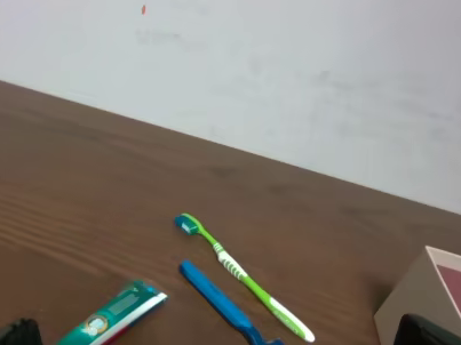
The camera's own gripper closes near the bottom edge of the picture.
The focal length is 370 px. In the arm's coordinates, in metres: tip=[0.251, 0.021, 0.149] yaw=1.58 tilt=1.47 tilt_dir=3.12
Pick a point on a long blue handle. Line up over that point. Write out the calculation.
Long blue handle: pixel (233, 315)
Going straight down, the gripper lands: below the picture
Gap right in the picture ≈ 0.059 m
Gap up in the picture ≈ 0.142 m
Picture right, in the arm's axes = (cos(yaw), sin(yaw)) = (cos(1.58), sin(1.58)) = (-0.009, 1.000)
Picture up, in the arm's axes = (-sin(yaw), cos(yaw)) = (-1.000, -0.009)
Move = gap right × picture right + gap up × picture up = 0.059 × (-0.009, 1.000) + 0.142 × (-1.000, -0.009) = (-0.143, 0.058) m
New position = tip + move = (0.251, 0.021) + (-0.143, 0.058) = (0.108, 0.079) m
Distance to move = √((-0.143)² + 0.058²) = 0.154 m
Already lined up (within 0.02 m)? 0.154 ≥ 0.02, so no
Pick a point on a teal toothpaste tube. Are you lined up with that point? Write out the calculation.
Teal toothpaste tube: pixel (140, 298)
Going straight down, the gripper lands: below the picture
Gap right in the picture ≈ -0.017 m
Gap up in the picture ≈ 0.147 m
Picture right, in the arm's axes = (cos(yaw), sin(yaw)) = (cos(1.58), sin(1.58)) = (-0.009, 1.000)
Picture up, in the arm's axes = (-sin(yaw), cos(yaw)) = (-1.000, -0.009)
Move = gap right × picture right + gap up × picture up = -0.017 × (-0.009, 1.000) + 0.147 × (-1.000, -0.009) = (-0.147, -0.018) m
New position = tip + move = (0.251, 0.021) + (-0.147, -0.018) = (0.104, 0.003) m
Distance to move = √((-0.147)² + (-0.018)²) = 0.148 m
Lined up (within 0.02 m)? 0.148 ≥ 0.02, so no
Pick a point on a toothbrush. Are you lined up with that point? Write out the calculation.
Toothbrush: pixel (185, 221)
Going straight down, the gripper lands: below the picture
Gap right in the picture ≈ 0.014 m
Gap up in the picture ≈ 0.267 m
Picture right, in the arm's axes = (cos(yaw), sin(yaw)) = (cos(1.58), sin(1.58)) = (-0.009, 1.000)
Picture up, in the arm's axes = (-sin(yaw), cos(yaw)) = (-1.000, -0.009)
Move = gap right × picture right + gap up × picture up = 0.014 × (-0.009, 1.000) + 0.267 × (-1.000, -0.009) = (-0.267, 0.012) m
New position = tip + move = (0.251, 0.021) + (-0.267, 0.012) = (-0.016, 0.033) m
Distance to move = √((-0.267)² + 0.012²) = 0.267 m
Lined up (within 0.02 m)? 0.267 ≥ 0.02, so no
